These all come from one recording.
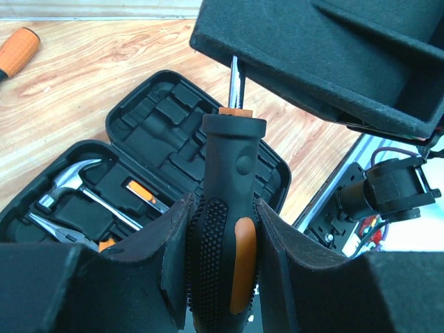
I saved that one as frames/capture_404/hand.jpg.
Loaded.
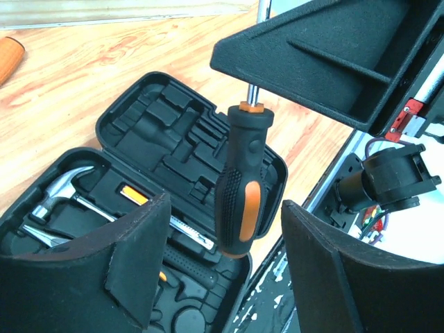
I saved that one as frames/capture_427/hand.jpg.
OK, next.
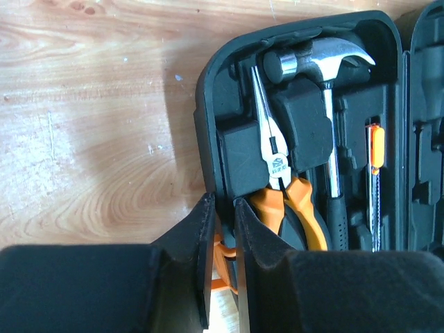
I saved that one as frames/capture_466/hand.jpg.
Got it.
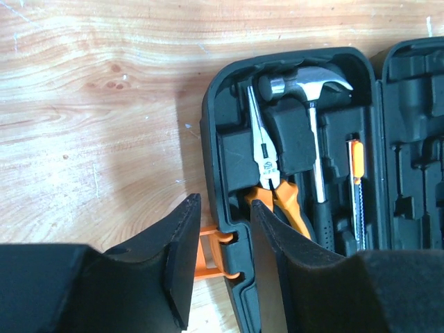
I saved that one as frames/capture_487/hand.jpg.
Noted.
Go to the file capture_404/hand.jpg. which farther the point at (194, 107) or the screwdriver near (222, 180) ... the point at (194, 107)
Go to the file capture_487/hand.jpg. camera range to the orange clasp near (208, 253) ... 210 mm
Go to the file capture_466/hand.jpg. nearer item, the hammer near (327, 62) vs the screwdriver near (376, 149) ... the hammer
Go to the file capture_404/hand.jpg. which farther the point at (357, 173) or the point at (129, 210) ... the point at (357, 173)
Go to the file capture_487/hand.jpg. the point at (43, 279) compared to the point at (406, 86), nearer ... the point at (43, 279)
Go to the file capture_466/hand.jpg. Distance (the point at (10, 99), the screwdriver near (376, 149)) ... 213 mm
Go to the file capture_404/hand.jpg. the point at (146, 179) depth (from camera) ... 313 mm
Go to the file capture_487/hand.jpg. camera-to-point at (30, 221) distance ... 162 mm
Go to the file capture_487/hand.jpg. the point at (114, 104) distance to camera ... 173 mm
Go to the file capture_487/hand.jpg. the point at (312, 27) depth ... 222 mm
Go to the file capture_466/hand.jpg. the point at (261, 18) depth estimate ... 164 mm
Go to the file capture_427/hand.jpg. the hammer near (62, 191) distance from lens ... 281 mm
